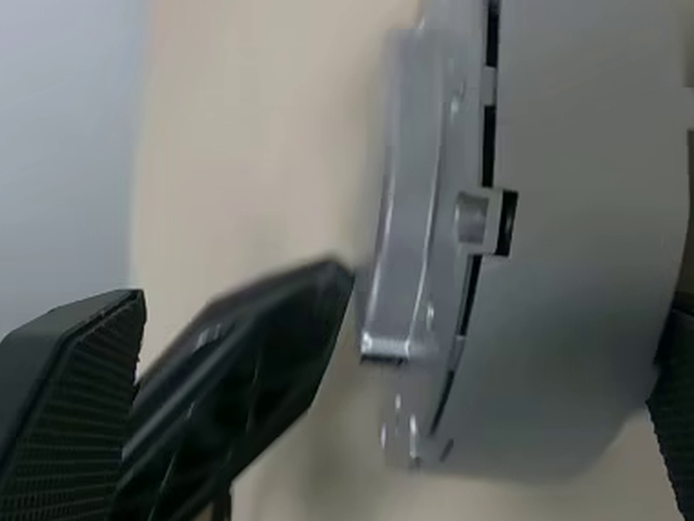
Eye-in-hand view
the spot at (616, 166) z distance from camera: 8.3 cm
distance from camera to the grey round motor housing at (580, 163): 8.2 cm
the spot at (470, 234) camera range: 8.3 cm
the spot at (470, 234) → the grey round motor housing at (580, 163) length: 1.5 cm
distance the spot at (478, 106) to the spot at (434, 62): 1.4 cm
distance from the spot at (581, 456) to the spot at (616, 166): 4.0 cm
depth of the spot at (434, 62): 9.3 cm
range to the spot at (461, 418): 9.2 cm
